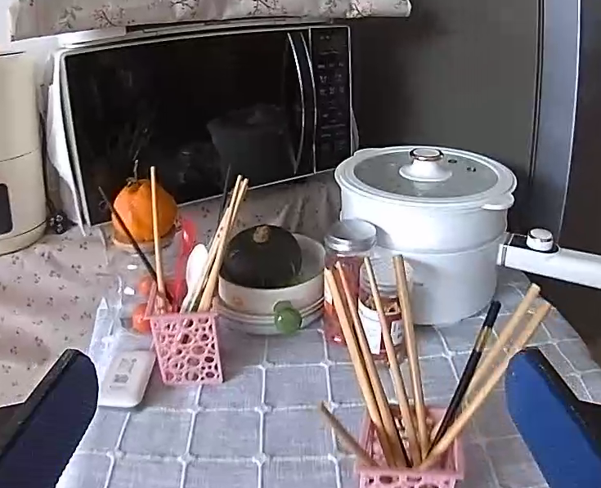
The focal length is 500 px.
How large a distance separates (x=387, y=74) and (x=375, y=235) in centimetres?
52.8

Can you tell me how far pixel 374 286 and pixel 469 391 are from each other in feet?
0.594

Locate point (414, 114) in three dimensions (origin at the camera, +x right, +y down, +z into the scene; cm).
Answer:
(22.0, -24.8, 92.9)

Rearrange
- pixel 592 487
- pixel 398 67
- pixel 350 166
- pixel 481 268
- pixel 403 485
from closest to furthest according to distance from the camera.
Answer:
pixel 592 487 → pixel 403 485 → pixel 481 268 → pixel 350 166 → pixel 398 67

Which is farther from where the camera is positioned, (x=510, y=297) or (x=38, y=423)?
(x=510, y=297)

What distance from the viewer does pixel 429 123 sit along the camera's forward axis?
2.963ft

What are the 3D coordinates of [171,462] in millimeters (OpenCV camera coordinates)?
(-124, 212, 444)

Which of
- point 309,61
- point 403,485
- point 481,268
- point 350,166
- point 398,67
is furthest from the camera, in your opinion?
point 398,67

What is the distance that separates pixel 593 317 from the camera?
3.087 ft

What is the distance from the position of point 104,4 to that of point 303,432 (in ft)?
1.753

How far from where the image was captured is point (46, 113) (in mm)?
688

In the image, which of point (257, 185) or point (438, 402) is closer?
point (438, 402)

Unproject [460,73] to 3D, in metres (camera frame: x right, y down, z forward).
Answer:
(0.277, -0.293, 0.804)

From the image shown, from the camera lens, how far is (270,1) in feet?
2.135

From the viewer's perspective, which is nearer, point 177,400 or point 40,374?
point 177,400

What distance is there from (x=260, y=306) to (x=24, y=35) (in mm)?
420

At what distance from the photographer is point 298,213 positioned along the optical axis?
0.861 m

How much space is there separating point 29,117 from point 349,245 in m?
0.501

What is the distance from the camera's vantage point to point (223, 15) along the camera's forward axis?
2.083ft

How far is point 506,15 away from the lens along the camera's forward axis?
0.684 m

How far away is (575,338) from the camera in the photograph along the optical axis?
0.575 m

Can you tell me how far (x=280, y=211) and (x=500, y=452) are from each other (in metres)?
0.534

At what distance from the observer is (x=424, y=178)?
0.613 metres
